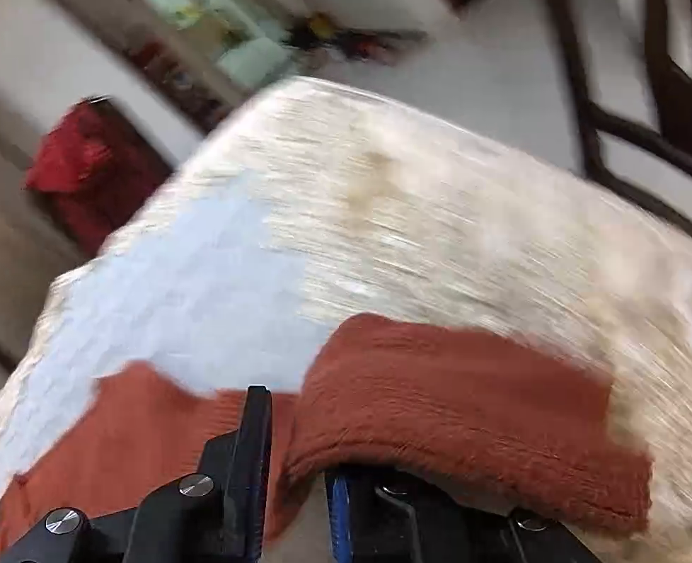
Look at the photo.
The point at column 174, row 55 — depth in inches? approximately 101.3 in
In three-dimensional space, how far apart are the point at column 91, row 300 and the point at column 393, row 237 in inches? approximately 15.5 in
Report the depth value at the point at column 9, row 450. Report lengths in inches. approximately 15.6 in
